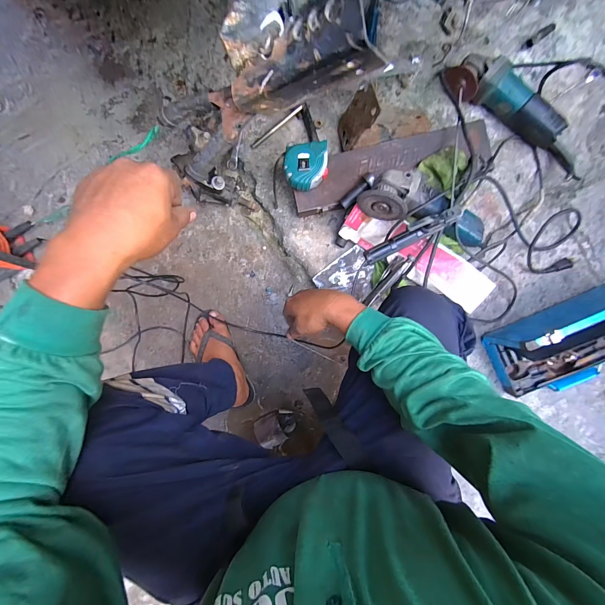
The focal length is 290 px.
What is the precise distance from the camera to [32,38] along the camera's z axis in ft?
2.62

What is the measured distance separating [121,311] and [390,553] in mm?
792

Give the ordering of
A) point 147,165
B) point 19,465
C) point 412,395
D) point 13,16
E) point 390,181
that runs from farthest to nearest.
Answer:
point 13,16 → point 390,181 → point 412,395 → point 147,165 → point 19,465

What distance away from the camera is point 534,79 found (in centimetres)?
68.8

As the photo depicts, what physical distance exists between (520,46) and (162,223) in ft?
3.12

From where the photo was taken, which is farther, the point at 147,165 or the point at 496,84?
the point at 496,84

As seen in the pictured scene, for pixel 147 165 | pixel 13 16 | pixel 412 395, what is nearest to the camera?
pixel 147 165

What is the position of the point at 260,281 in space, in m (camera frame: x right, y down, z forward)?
(-0.107, -0.054, 0.749)

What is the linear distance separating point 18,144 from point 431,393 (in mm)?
1164

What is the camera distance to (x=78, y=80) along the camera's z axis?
79.2cm

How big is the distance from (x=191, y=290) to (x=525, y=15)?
106.4 cm

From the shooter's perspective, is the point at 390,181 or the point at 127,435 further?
the point at 390,181

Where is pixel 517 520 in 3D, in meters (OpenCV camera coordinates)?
(0.163, 0.165, 0.222)

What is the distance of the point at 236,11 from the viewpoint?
0.26 meters

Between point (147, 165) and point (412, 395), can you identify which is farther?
point (412, 395)

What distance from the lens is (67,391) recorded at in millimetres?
235

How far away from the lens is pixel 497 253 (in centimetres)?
69.8

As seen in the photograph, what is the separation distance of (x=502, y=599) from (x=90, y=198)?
1.297 ft

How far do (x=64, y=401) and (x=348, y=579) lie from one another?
255mm

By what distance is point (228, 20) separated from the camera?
0.26 meters

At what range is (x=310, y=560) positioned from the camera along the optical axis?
0.23 m

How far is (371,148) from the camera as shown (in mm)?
649

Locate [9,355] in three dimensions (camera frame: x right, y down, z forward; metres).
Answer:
(-0.203, 0.037, 0.203)
